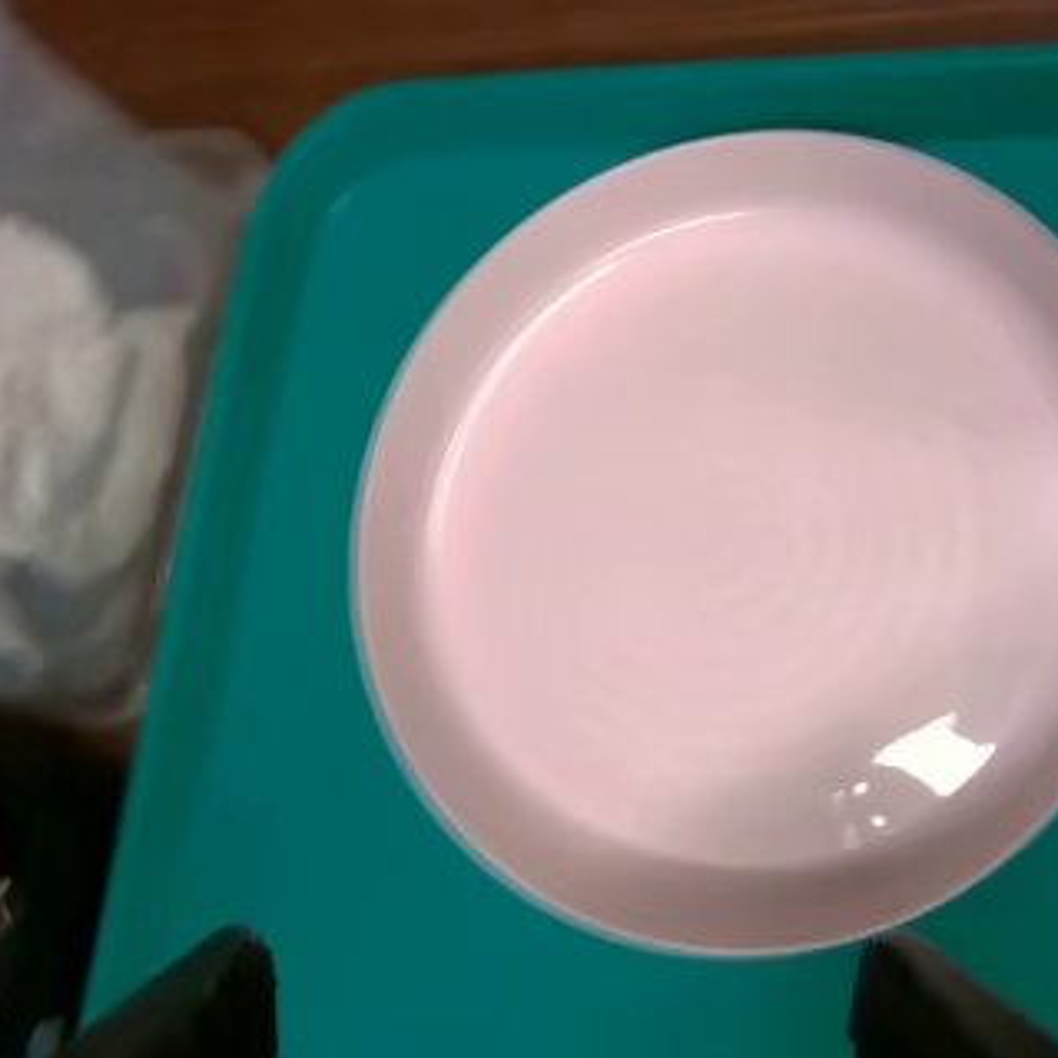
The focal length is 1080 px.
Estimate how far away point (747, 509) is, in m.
0.258
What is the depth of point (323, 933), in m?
0.296
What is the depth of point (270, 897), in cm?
30.5
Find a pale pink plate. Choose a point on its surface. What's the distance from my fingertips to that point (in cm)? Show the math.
Where the fingertips would meet: pixel (561, 987), depth: about 9.5 cm
Pale pink plate: pixel (761, 525), depth: about 25.6 cm
Forward = object depth - fingertip depth = 25.6 - 9.5 = 16.1 cm
Right of the fingertips: about 4.7 cm
Down from the fingertips: about -5.1 cm
Straight-line distance = sqrt(forward^2 + right^2 + down^2) = sqrt(16.1^2 + 4.7^2 + (-5.1)^2) = 17.5 cm
